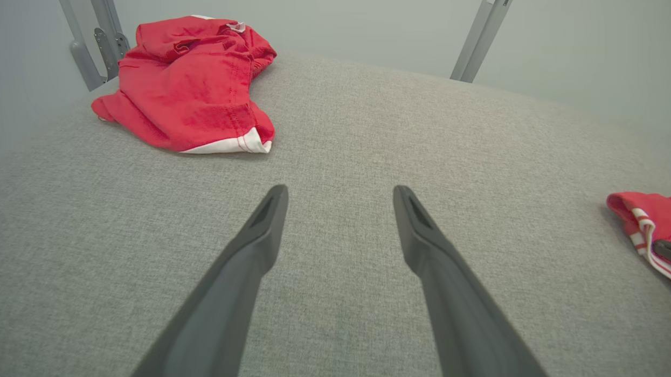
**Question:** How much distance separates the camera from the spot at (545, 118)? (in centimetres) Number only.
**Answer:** 33.6

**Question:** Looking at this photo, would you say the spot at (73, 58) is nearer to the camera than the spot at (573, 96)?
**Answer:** Yes

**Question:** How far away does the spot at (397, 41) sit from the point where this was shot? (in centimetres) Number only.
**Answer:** 66.4

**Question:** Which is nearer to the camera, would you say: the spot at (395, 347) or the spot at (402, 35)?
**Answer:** spot at (395, 347)

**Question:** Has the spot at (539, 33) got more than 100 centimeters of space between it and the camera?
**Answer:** No

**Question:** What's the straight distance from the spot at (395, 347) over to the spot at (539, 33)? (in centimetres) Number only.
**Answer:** 84.7

